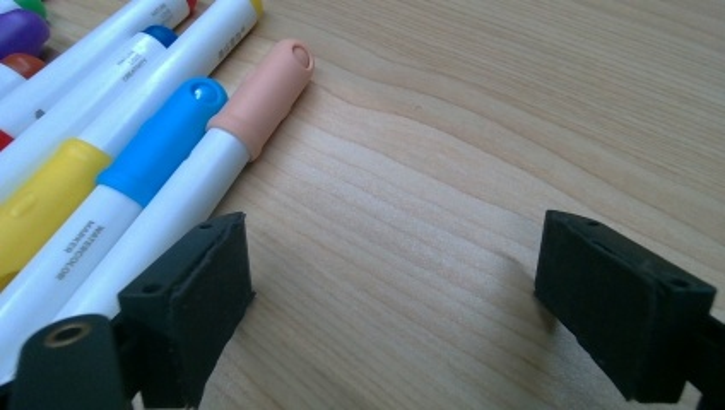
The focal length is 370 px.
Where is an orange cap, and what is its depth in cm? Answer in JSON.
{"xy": [257, 106], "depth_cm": 11.2}
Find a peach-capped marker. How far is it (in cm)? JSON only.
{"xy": [243, 125], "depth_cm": 10.8}
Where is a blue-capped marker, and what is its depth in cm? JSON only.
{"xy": [36, 294], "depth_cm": 7.5}
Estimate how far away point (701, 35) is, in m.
0.15
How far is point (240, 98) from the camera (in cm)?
11.2
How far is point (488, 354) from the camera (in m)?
0.09
